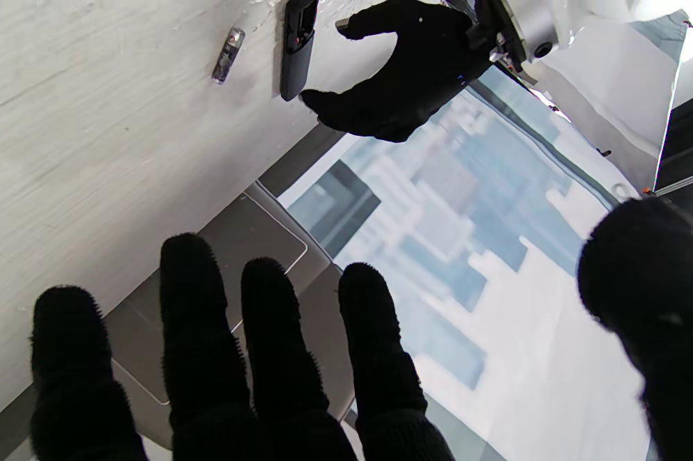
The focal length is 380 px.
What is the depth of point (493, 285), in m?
0.798
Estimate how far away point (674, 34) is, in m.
2.260
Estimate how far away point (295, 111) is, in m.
0.563
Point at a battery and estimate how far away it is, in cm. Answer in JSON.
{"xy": [235, 35], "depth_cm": 27.5}
